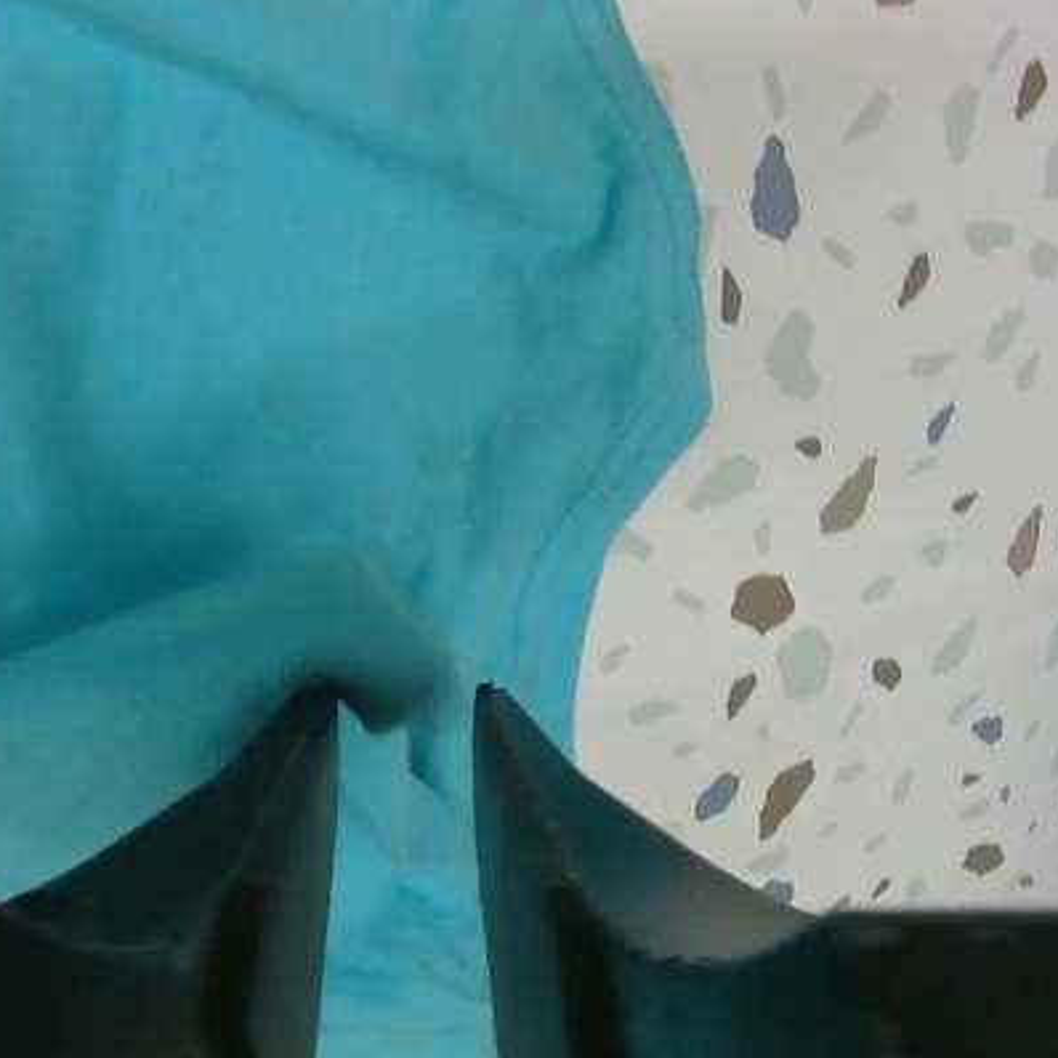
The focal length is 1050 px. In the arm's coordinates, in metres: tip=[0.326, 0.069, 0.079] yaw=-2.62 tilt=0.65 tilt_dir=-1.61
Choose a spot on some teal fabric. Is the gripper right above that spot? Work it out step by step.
Teal fabric: at (86, 344)
Going straight down, the gripper lands at: (324, 625)
Error right in the image: about -0.032 m
Error up in the image: about 0.046 m
Image right, in the arm's axes = (cos(yaw), sin(yaw)) = (cos(-2.62), sin(-2.62)) = (-0.867, -0.498)
Image up, in the arm's axes = (-sin(yaw), cos(yaw)) = (0.498, -0.867)
Move = error right * image right + error up * image up = -0.032 * (-0.867, -0.498) + 0.046 * (0.498, -0.867) = (0.051, -0.024) m
New position = tip + move = (0.326, 0.069) + (0.051, -0.024) = (0.377, 0.045) m
Distance to move = sqrt(0.051^2 + (-0.024)^2) = 0.056 m
Lined up (within 0.02 m)? 0.056 >= 0.02, so no
